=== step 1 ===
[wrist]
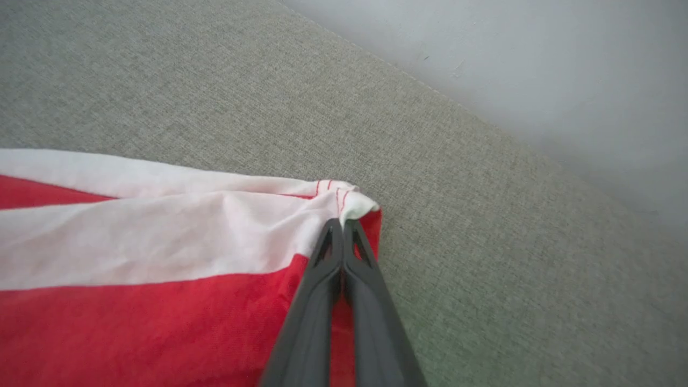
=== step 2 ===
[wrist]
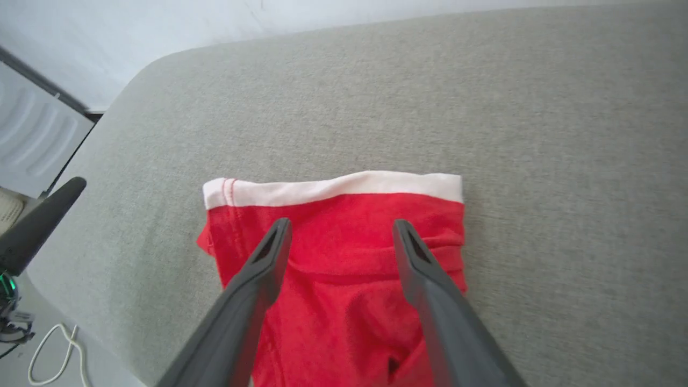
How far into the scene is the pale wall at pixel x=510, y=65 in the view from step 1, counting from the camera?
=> 22.5 cm.
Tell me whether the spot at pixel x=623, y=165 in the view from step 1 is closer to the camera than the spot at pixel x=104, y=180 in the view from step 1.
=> No.
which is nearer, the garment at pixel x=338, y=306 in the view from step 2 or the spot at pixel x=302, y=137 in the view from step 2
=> Should be the garment at pixel x=338, y=306 in the view from step 2.
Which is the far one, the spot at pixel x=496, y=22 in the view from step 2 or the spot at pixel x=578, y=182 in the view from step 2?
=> The spot at pixel x=496, y=22 in the view from step 2, I'd say.
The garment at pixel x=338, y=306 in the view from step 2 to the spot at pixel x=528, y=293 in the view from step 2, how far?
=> That's roughly 11.5 cm.
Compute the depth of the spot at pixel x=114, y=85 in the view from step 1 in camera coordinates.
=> The depth is 14.2 cm.
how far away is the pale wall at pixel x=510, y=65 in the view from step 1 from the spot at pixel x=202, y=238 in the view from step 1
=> It's about 27.1 cm.
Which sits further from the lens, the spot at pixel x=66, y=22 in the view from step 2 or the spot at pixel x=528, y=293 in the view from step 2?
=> It would be the spot at pixel x=66, y=22 in the view from step 2.
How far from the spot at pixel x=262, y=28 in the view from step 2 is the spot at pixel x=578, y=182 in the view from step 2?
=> Best guess: 65.6 cm.
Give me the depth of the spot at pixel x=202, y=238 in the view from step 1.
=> Close to 11.9 cm.
